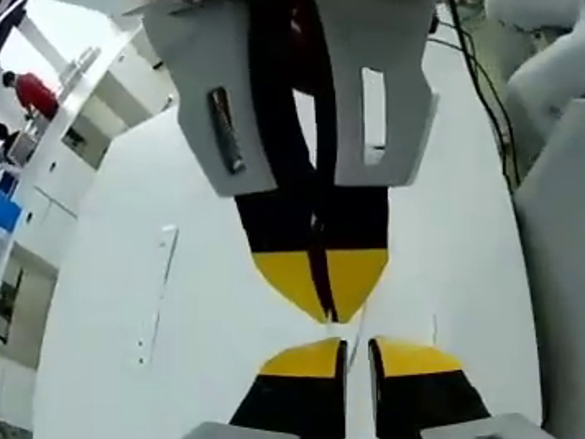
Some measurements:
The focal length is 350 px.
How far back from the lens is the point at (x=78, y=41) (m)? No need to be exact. Around 3.93 metres
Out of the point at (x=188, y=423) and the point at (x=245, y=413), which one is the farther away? The point at (x=188, y=423)
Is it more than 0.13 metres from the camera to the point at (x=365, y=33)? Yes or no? No
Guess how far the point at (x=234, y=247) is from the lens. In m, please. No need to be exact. Around 0.55 metres
